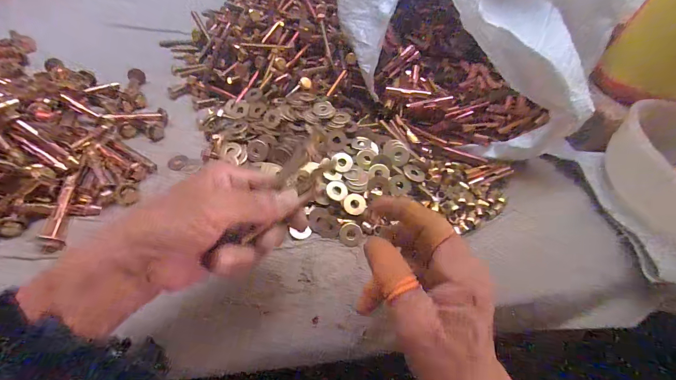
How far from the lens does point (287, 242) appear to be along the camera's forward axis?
0.956 ft

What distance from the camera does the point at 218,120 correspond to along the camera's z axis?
1.194 feet

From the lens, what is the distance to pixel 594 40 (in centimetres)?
32.9

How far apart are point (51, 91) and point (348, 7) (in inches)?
13.24

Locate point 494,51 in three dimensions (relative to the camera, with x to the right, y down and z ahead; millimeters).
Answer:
(147, -130, 305)

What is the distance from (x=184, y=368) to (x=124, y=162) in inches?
7.98

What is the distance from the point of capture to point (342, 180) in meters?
0.315

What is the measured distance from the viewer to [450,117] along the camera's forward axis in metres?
0.343

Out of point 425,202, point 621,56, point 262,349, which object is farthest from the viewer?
point 621,56

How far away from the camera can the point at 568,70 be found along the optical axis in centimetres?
28.6

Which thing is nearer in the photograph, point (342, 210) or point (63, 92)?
point (342, 210)

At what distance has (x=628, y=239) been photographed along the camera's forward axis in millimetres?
280

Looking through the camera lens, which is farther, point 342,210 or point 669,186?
point 669,186

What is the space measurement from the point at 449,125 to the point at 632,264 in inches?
7.81

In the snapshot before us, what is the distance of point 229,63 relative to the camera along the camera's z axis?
39.0 centimetres

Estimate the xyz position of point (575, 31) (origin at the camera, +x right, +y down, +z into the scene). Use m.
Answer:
(0.249, -0.166, 0.341)

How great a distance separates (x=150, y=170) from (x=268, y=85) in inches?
6.11

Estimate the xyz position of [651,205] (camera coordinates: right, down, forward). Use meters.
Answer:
(0.336, 0.016, 0.348)

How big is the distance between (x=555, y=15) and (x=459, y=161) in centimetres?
16.9

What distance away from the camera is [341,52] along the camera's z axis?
39.7cm

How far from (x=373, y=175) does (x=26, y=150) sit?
1.042ft

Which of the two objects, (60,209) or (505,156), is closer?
(60,209)

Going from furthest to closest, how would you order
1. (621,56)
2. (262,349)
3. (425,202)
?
1. (621,56)
2. (425,202)
3. (262,349)
